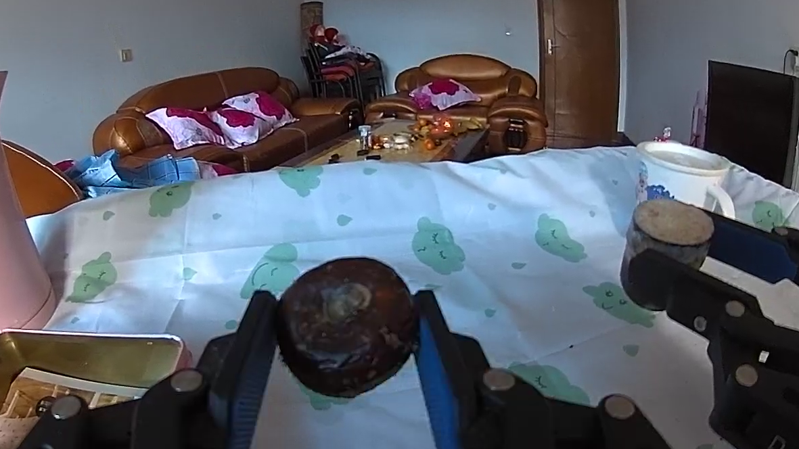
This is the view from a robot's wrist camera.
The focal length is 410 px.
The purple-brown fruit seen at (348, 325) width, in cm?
4 cm
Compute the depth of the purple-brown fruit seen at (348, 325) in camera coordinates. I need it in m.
0.10 m
